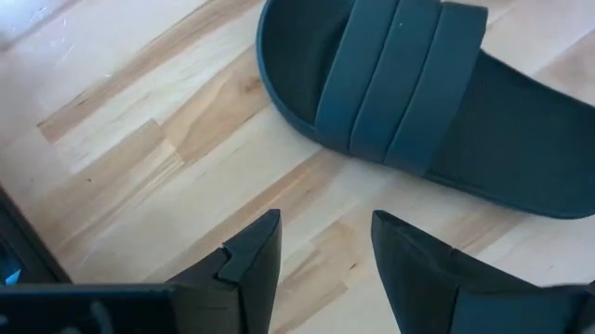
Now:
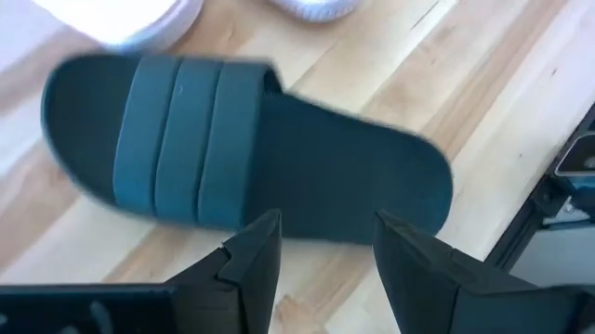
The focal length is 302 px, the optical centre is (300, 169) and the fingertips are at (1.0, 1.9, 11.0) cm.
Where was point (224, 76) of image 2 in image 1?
[444, 17]
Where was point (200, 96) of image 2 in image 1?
[418, 33]
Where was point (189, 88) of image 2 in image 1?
[408, 24]
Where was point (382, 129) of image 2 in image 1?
[565, 99]
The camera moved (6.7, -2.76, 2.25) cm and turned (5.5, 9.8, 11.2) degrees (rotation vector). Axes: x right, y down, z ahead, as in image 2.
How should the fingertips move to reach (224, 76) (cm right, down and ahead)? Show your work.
In image 1: (444, 17)
Lens distortion: small
Corrected for the turn = (444, 17) rotated by (-5.5, -9.8, -11.2) degrees = (355, 41)
Shift in x = 355 − 224 = 131 px
Pixels from centre = 355 − 300 = 55 px
Depth = (focal length × move right − pixels from centre × move ahead) / shift = (302 × 6.7 − 55 × 2.25) / 131 = (2023.4 − 123.75) / 131 = 1899.65 / 131 = 14.5 cm
Right of the camera = (x − centre x) × depth / focal length = (224 − 300) × 14.5 / 302 = -3.6 cm
Down from the camera = (y − centre y) × depth / focal length = (76 − 169) × 14.5 / 302 = -4.5 cm
From the fingertips = (right, down, depth) − fingertips = (-3.6, -4.5, 14.5) − (1.0, 1.9, 11.0) = (-4.6, -6.4, 3.5) cm
Between the fingers? no
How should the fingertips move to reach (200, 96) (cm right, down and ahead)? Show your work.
In image 1: (418, 33)
Lens distortion: small
Corrected for the turn = (418, 33) rotated by (-5.5, -9.8, -11.2) degrees = (335, 58)
Shift in x = 335 − 200 = 135 px
Pixels from centre = 335 − 300 = 35 px
Depth = (focal length × move right − pixels from centre × move ahead) / shift = (302 × 6.7 − 35 × 2.25) / 135 = (2023.4 − 78.75) / 135 = 1944.65 / 135 = 14.4 cm
Right of the camera = (x − centre x) × depth / focal length = (200 − 300) × 14.4 / 302 = -4.8 cm
Down from the camera = (y − centre y) × depth / focal length = (96 − 169) × 14.4 / 302 = -3.5 cm
From the fingertips = (right, down, depth) − fingertips = (-4.8, -3.5, 14.4) − (1.0, 1.9, 11.0) = (-5.8, -5.4, 3.4) cm
Between the fingers? no
